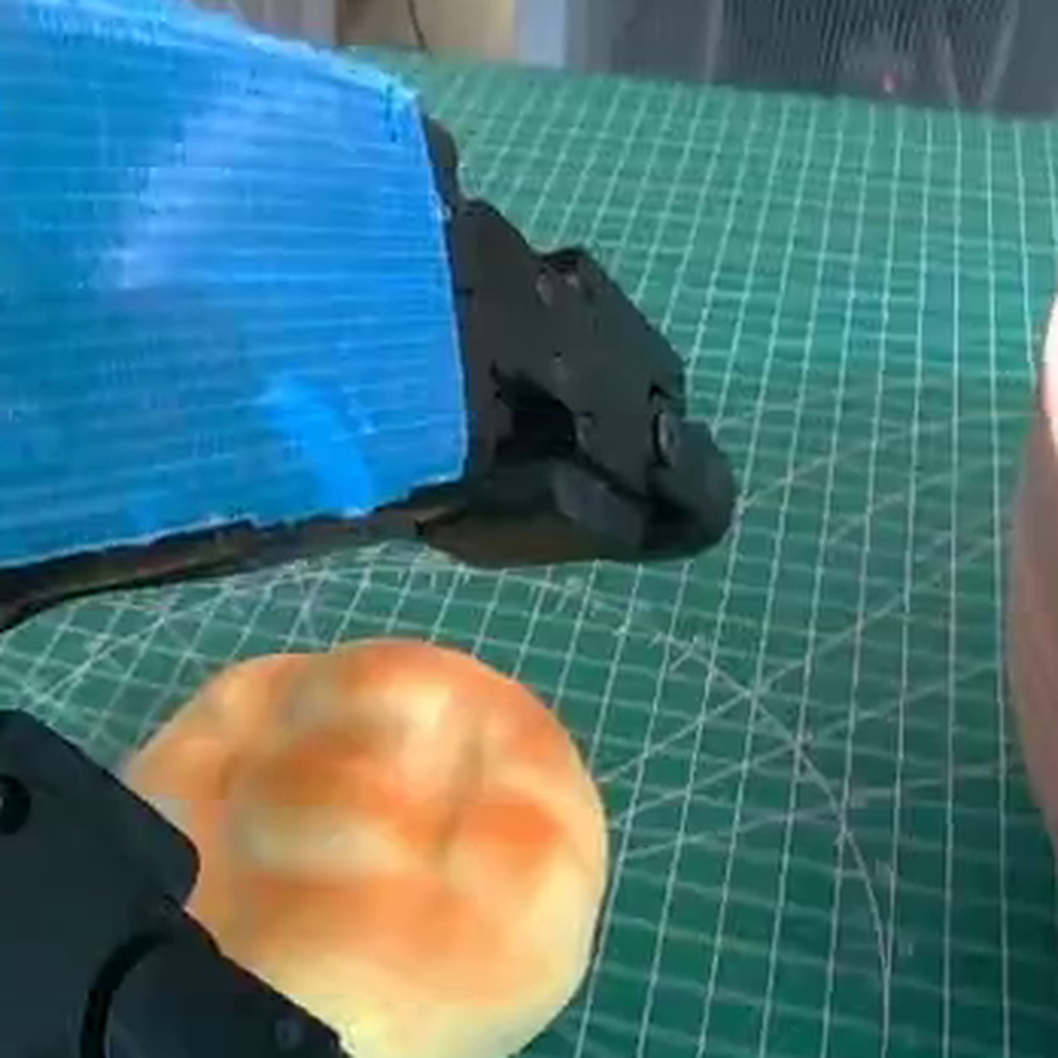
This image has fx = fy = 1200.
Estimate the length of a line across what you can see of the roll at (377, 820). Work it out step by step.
True size ≈ 7.6 cm
Edges: (226, 669), (564, 1006)
Apparent size = sqrt((564 - 226)^2 + (1006 - 669)^2) = 477 px
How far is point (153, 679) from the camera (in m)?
0.243
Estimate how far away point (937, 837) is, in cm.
21.6
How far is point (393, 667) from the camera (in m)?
0.187
